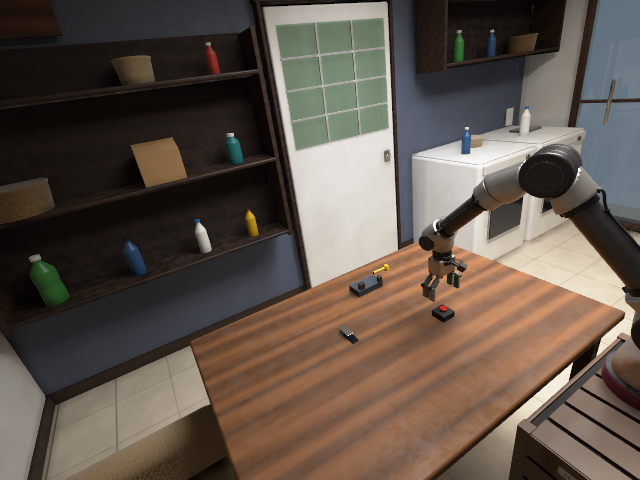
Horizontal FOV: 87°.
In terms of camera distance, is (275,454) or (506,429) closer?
(275,454)

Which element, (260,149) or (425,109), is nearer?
(260,149)

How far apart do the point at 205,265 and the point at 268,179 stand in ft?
2.479

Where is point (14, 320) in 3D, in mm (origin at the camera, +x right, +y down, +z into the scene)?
(-1570, 414, 1737)

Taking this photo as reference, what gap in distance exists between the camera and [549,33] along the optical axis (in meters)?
3.116

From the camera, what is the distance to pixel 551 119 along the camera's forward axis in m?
3.406

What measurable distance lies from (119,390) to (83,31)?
209.9 cm

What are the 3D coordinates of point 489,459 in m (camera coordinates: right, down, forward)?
(0.766, 0.992, 1.527)

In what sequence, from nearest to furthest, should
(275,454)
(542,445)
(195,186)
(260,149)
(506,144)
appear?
(542,445) → (275,454) → (195,186) → (260,149) → (506,144)

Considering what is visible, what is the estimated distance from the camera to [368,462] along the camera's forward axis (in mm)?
812

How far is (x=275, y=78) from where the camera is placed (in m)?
2.179

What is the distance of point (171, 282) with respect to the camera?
2314 millimetres

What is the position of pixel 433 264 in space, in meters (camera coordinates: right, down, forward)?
(0.389, 0.084, 1.157)

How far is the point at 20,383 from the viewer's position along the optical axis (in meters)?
1.909

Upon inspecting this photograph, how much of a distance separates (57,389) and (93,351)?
309 millimetres

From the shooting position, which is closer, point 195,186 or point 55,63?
point 55,63

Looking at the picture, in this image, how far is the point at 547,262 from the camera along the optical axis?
9.377 feet

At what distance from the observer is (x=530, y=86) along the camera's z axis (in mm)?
3474

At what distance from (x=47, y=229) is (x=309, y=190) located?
1.604 meters

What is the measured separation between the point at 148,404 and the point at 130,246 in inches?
38.65

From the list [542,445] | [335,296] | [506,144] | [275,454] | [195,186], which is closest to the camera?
[542,445]

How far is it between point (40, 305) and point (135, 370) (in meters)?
0.792

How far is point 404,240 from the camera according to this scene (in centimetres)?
335.7
